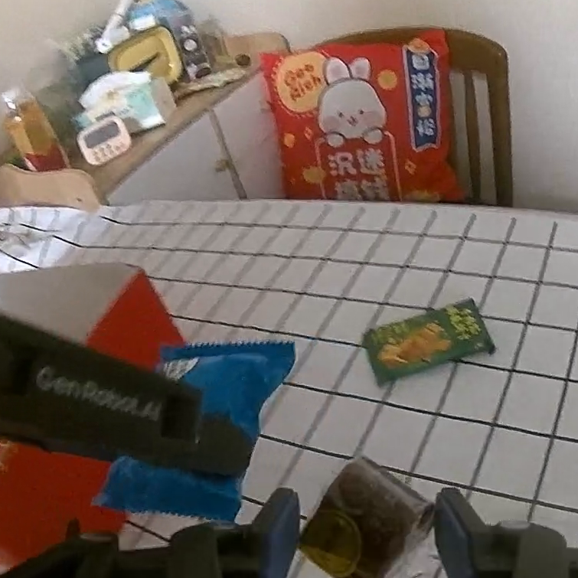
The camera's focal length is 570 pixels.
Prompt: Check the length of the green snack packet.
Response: Approx. 0.087 metres.

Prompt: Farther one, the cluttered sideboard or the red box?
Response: The cluttered sideboard.

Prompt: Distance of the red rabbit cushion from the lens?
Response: Approx. 0.967 metres.

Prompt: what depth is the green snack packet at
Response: Approx. 0.388 metres.

